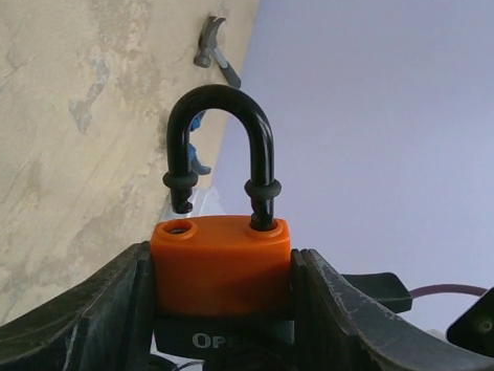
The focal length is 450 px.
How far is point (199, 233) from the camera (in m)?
0.13
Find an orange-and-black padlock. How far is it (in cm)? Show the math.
Pixel: (221, 277)
Edges: (165, 221), (284, 221)
Size in pixels = 284 - 165 = 119 px
Actual size ≈ 3.6 cm
Depth = focal length · actual size / size in pixels = 450 · 3.6 / 119 = 13.6 cm
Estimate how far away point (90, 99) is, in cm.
33.5
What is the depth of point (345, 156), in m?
0.68
